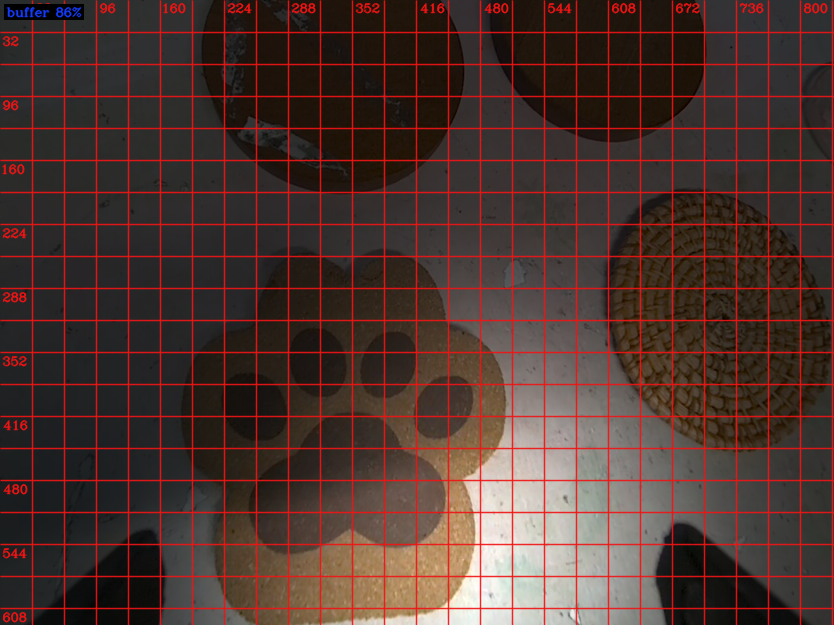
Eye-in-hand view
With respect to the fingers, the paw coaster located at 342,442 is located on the left.
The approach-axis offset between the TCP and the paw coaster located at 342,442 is 7.5 centimetres.
